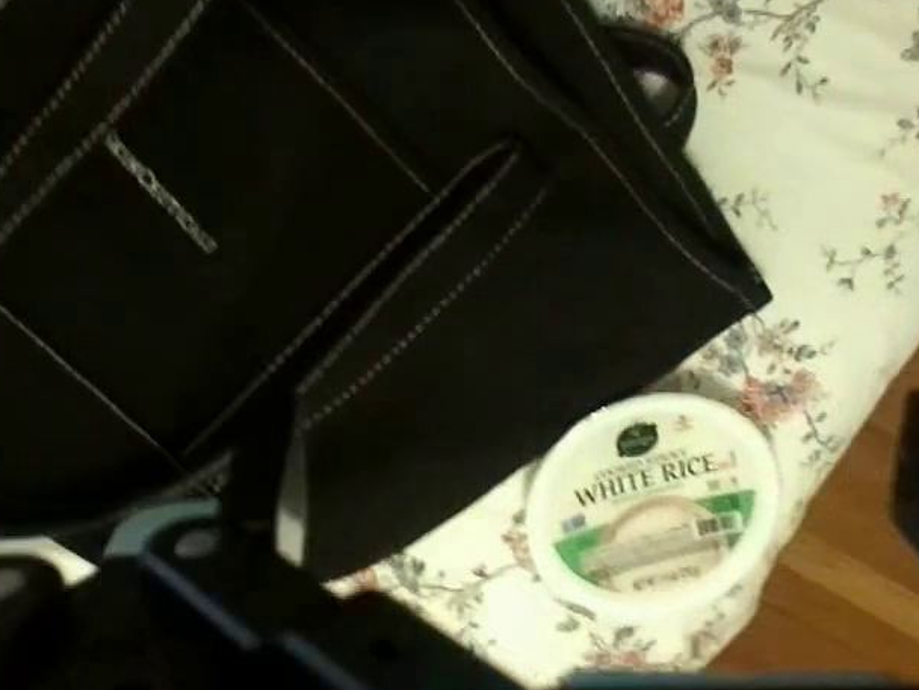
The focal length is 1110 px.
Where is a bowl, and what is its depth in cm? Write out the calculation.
Location: (655, 507)
Opposite edges: (526, 531), (777, 483)
Apparent size = sqrt((777 - 526)**2 + (531 - 483)**2) = 256 px
Actual size ~ 13.5 cm
Depth = focal length * actual size / apparent size = 1110 * 13.5 / 256 = 58.5 cm
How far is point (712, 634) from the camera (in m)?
0.663
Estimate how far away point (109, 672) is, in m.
0.112
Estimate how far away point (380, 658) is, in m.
0.090
